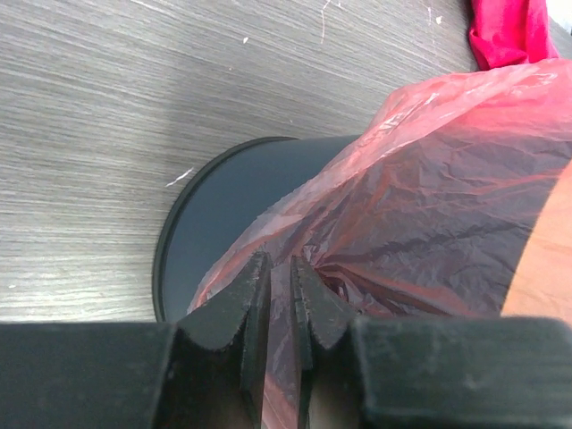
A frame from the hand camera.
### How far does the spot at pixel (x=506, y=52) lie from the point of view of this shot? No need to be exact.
about 46cm

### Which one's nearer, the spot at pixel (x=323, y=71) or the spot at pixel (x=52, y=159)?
the spot at pixel (x=52, y=159)

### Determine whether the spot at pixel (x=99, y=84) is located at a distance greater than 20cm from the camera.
yes

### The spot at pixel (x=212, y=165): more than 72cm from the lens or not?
no

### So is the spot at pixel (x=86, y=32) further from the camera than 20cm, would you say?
yes

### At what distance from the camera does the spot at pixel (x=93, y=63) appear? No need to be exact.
about 25cm

